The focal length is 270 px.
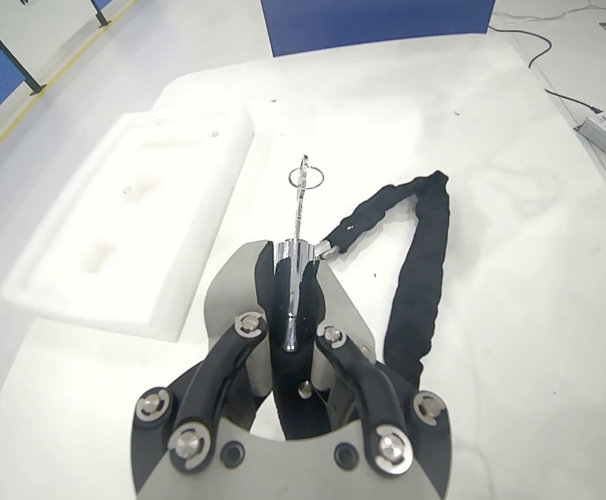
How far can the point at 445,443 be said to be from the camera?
0.06 m

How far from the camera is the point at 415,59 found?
0.42 m

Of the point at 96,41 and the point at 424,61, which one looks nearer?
the point at 424,61

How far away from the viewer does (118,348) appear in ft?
0.78

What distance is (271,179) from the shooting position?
32.7cm

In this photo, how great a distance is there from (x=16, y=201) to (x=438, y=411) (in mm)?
2276

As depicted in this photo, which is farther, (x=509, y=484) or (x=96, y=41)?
(x=96, y=41)

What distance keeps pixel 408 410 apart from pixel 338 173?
0.908 ft

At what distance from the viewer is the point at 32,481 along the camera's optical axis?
0.18 m

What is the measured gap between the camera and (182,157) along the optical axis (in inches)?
12.82

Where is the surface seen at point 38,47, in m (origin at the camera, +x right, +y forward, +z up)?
(-2.564, 2.337, 1.990)

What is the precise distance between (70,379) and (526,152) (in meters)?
0.51

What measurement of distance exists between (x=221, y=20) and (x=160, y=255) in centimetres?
297.9

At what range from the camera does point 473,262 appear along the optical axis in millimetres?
232

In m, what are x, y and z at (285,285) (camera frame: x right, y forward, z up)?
(-0.008, 0.115, -0.015)

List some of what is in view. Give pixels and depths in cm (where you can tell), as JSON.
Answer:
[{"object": "chrome lock cylinder", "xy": [290, 314], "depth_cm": 11.0}, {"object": "wire key ring", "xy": [306, 176]}]

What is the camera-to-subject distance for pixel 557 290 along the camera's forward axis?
208 millimetres

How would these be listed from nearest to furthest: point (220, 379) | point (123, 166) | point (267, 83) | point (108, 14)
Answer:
point (220, 379) < point (123, 166) < point (267, 83) < point (108, 14)
